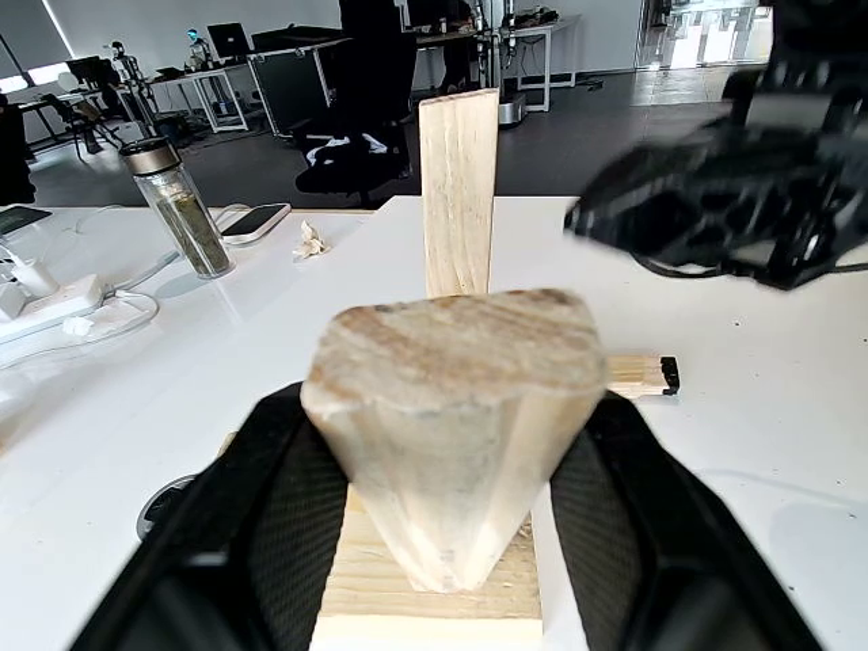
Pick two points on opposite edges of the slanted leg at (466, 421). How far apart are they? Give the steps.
Real span ~ 5.0 cm
Opposite edges: (323, 331), (550, 475)
Apparent span = sqrt((550 - 323)**2 + (475 - 331)**2) = 269 px
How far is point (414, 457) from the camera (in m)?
0.069
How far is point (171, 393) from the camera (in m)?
0.415
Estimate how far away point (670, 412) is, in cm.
31.5
